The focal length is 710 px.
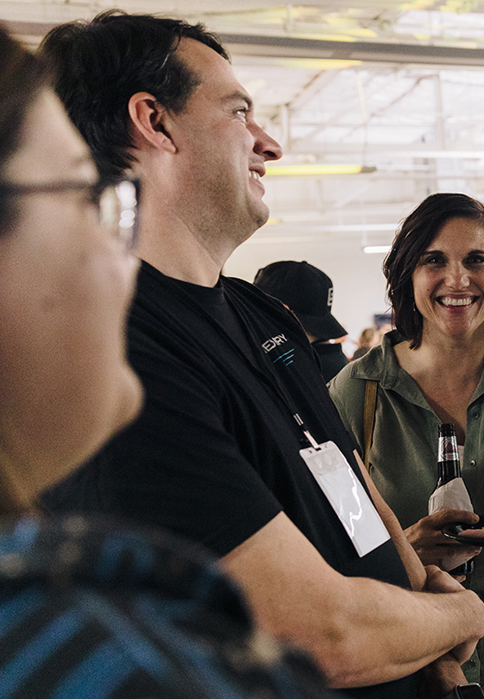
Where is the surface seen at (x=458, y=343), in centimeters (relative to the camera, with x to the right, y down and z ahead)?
(59, -2, 191)

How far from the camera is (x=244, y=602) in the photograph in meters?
0.34

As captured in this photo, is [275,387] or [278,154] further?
[278,154]

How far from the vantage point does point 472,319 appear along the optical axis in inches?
74.2

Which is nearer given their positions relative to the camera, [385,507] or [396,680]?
[396,680]

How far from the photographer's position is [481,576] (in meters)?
1.63

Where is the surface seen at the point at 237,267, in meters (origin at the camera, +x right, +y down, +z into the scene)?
(-0.09, -1.70, 14.54)

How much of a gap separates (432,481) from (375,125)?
420 inches

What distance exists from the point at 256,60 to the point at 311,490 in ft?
16.0

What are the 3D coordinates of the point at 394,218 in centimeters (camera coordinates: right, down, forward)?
(301, -258, 1381)

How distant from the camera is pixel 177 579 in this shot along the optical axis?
327mm

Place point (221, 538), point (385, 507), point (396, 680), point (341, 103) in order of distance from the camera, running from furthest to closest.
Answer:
point (341, 103), point (385, 507), point (396, 680), point (221, 538)

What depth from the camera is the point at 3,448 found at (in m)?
0.42

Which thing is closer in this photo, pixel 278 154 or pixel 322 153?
pixel 278 154

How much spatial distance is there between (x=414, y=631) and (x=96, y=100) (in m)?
0.98

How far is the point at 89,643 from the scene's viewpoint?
292 mm

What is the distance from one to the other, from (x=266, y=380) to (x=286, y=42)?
154 inches

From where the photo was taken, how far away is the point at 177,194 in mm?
1161

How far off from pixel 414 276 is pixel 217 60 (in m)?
0.95

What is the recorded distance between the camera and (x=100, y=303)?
465 millimetres

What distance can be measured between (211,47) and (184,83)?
0.50 ft

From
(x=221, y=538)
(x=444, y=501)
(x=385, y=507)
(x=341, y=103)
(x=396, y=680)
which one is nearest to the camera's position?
(x=221, y=538)

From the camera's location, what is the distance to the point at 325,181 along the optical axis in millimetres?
13951
